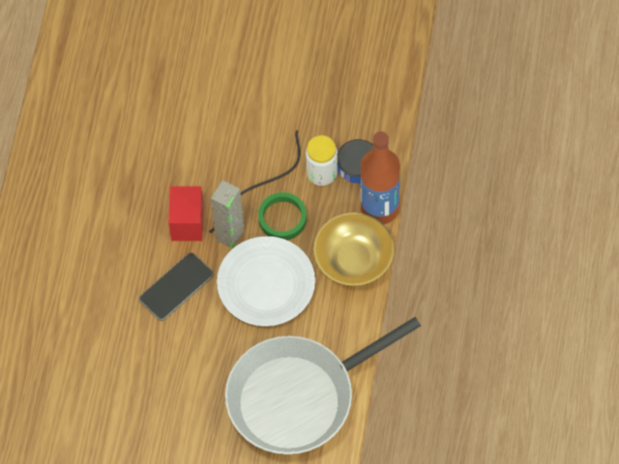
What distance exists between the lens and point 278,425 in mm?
4995

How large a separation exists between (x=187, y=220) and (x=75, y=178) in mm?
280

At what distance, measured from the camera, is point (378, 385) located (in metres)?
5.999

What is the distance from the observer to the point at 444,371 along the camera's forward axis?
601.0cm

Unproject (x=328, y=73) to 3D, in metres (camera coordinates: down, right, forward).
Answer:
(-0.321, 0.038, 5.319)

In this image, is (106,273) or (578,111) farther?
(578,111)

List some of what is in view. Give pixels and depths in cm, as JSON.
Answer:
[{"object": "jar", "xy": [321, 160], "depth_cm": 511.2}, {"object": "bowl", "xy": [353, 248], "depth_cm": 514.9}]

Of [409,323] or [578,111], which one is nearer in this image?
[409,323]

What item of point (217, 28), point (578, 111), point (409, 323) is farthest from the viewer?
point (578, 111)

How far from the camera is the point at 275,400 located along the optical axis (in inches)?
197.52

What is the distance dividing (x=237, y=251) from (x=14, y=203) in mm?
462

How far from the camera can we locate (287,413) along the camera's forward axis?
16.423 ft

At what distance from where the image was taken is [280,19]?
5374mm

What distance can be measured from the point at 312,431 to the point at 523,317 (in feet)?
3.918

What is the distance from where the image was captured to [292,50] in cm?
534.3

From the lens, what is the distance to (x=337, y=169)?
17.057ft

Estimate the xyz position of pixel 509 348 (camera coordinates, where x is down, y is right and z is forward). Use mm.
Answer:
(268, 459, 6031)

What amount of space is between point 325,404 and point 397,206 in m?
0.426
